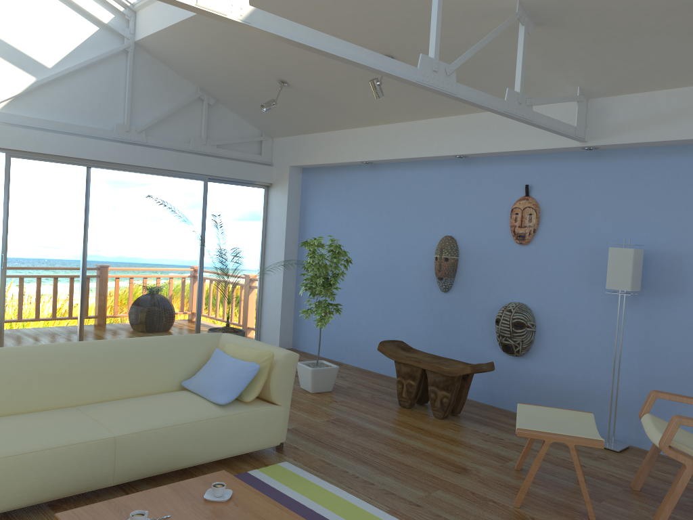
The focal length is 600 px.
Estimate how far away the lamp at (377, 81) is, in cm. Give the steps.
Opposite edges: (386, 55), (374, 98)
Physical size ≈ 36.8 cm
Size in the image = √((386 - 374)² + (98 - 55)²) = 45 px
Depth = focal length × physical size / size in the image = 600 × 36.8 / 45 = 490.7 cm
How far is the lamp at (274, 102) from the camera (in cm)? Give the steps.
Opposite edges: (286, 82), (263, 112)
Physical size ≈ 37.1 cm
Size in the image = √((286 - 263)² + (112 - 82)²) = 38 px
Depth = focal length × physical size / size in the image = 600 × 37.1 / 38 = 585.8 cm
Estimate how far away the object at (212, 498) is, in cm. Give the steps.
Opposite edges: (203, 494), (232, 495)
Physical size ≈ 12.7 cm
Size in the image = √((232 - 203)² + (495 - 494)²) = 29 px
Depth = focal length × physical size / size in the image = 600 × 12.7 / 29 = 262.8 cm
